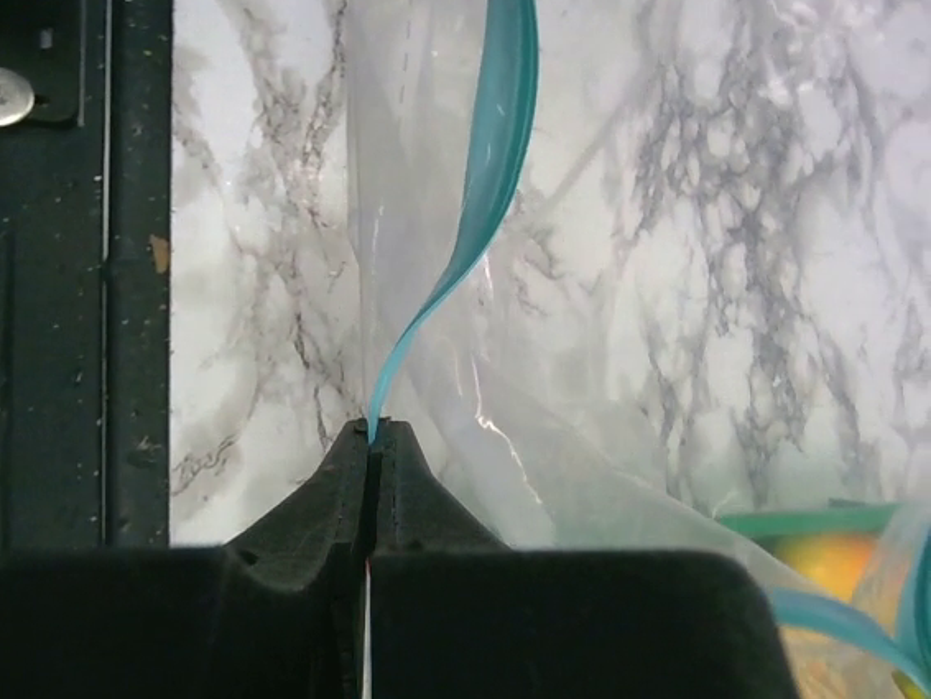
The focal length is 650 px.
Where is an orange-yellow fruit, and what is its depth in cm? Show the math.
Location: (829, 560)
Edges: (793, 538), (862, 571)
Apparent size = sqrt((862 - 793)^2 + (571 - 538)^2) = 76 px
Actual size: about 4.9 cm
Depth = focal length * actual size / apparent size = 650 * 4.9 / 76 = 41.9 cm
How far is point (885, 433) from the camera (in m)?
0.477
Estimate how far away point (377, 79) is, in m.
0.377
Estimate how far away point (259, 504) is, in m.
0.342
